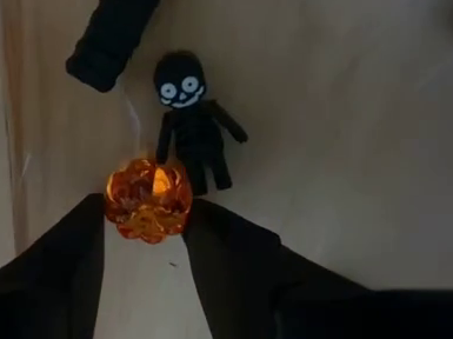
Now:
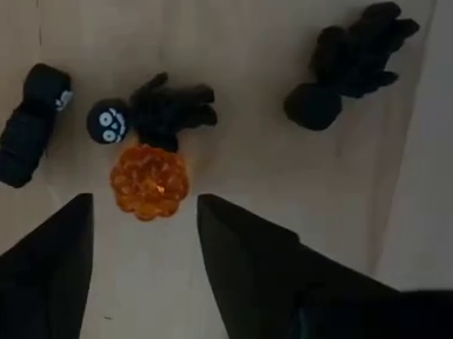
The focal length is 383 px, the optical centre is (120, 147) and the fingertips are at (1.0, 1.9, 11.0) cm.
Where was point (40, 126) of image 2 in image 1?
[142, 8]
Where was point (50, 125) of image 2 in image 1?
[151, 9]
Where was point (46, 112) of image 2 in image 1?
out of view
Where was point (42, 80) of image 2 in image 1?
out of view
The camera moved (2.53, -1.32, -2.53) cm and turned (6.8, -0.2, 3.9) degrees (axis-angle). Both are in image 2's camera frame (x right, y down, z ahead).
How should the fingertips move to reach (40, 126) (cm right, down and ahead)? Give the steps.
Same point in image 1: (142, 8)
Lens distortion: small
Corrected for the turn = (142, 8) rotated by (-6.8, 0.2, -3.9) degrees = (135, 56)
Parallax in x = 135 - 40 = 95 px
Pixels from centre = 135 - 120 = 15 px
Depth = (focal length * move right - pixels from centre * move ahead) / parallax = (383 * 2.53 - 15 * (-2.53)) / 95 = (968.99 - (-37.95)) / 95 = 1006.94 / 95 = 10.6 cm
Right of the camera = (x - centre x) * depth / focal length = (40 - 120) * 10.6 / 383 = -2.2 cm
Down from the camera = (y - centre y) * depth / focal length = (126 - 147) * 10.6 / 383 = -0.6 cm
From the fingertips = (right, down, depth) - fingertips = (-2.2, -0.6, 10.6) - (1.0, 1.9, 11.0) = (-3.2, -2.5, -0.4) cm
Would the fingertips close on that exact spot? no
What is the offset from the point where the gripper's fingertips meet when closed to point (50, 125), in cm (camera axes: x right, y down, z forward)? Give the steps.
Same point in image 1: (151, 9)
Lens distortion: small
Corrected for the turn = (151, 9) rotated by (-6.8, 0.2, -3.9) degrees = (144, 57)
Parallax in x = 144 - 50 = 94 px
Pixels from centre = 144 - 120 = 24 px
Depth = (focal length * move right - pixels from centre * move ahead) / parallax = (383 * 2.53 - 24 * (-2.53)) / 94 = (968.99 - (-60.72)) / 94 = 1029.71 / 94 = 11.0 cm
Right of the camera = (x - centre x) * depth / focal length = (50 - 120) * 11.0 / 383 = -2.0 cm
Down from the camera = (y - centre y) * depth / focal length = (125 - 147) * 11.0 / 383 = -0.6 cm
From the fingertips = (right, down, depth) - fingertips = (-2.0, -0.6, 11.0) - (1.0, 1.9, 11.0) = (-3.0, -2.5, 0.0) cm
Would the fingertips close on that exact spot? no
